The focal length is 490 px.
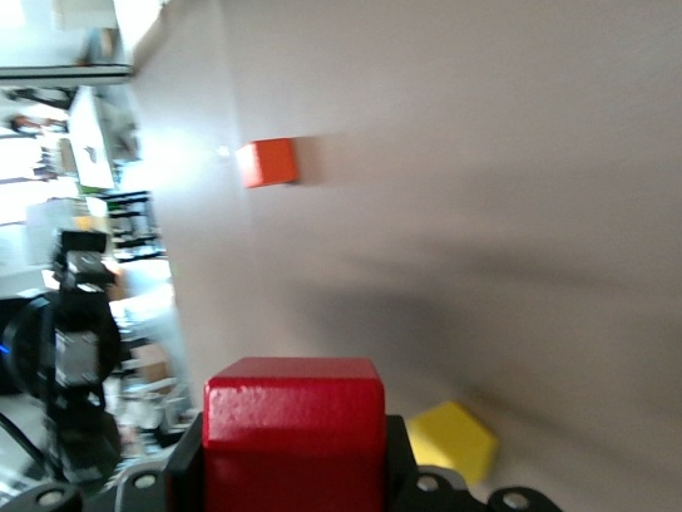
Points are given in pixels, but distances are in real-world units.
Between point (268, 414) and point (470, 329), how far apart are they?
270 millimetres

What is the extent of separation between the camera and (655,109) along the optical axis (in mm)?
235

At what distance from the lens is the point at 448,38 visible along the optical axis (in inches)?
13.26

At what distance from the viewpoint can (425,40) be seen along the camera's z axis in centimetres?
35.4

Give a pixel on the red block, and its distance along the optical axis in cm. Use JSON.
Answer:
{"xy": [296, 457], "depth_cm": 13.1}

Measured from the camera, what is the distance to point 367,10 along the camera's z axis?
15.82 inches

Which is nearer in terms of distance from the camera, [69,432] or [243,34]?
[69,432]

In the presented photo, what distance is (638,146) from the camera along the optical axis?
0.802 feet

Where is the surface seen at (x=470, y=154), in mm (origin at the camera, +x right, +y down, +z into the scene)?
(90, -70, 339)

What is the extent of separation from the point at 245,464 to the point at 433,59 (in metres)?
0.31

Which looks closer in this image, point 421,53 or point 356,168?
point 421,53

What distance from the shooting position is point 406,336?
1.474ft

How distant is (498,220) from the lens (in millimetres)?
330

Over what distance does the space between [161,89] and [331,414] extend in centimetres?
104.5

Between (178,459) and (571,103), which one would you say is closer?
(178,459)

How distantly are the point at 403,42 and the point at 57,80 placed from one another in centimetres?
112.8

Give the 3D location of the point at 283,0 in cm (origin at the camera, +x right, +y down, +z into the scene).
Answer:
(-6.1, -27.0, 51.4)

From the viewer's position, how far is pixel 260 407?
0.13 metres
